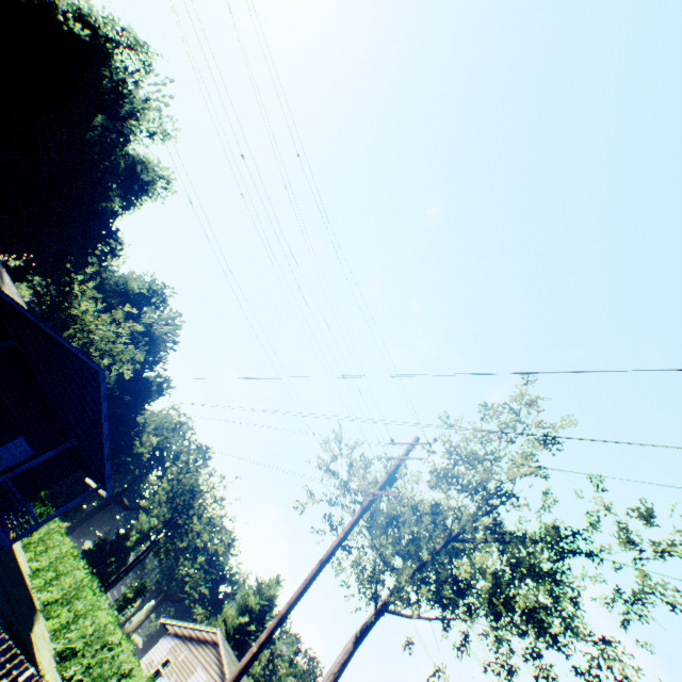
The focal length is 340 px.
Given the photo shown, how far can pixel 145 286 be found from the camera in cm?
7269

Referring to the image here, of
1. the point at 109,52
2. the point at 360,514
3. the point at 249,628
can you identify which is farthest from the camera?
the point at 249,628

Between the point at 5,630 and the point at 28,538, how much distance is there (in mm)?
21409

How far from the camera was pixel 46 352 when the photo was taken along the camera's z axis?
49.6 feet

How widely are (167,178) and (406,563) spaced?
7196cm

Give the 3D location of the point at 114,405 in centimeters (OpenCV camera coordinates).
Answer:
(-3578, 1019, 5388)

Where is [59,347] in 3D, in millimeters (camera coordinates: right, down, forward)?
(-12786, 314, 15469)

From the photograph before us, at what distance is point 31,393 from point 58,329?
2984 cm

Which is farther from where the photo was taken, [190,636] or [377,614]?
[190,636]

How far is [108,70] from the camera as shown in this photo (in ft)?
138

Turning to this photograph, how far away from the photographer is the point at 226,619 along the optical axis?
2416 inches

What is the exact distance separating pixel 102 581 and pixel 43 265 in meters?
51.5

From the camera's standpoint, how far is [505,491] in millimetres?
13773

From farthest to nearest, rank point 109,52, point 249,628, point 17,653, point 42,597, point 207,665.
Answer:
point 249,628
point 109,52
point 207,665
point 42,597
point 17,653

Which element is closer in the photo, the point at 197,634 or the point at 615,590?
the point at 615,590

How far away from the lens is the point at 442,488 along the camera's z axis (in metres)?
17.6

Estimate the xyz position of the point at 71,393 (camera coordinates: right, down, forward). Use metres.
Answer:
(-12.36, 2.42, 15.66)

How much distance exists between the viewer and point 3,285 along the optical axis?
20.2 metres

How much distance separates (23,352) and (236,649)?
7065 centimetres

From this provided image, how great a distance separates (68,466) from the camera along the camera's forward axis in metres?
19.2

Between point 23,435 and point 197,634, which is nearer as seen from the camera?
point 23,435

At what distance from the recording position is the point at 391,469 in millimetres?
11516

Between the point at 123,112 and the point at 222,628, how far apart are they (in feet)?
265
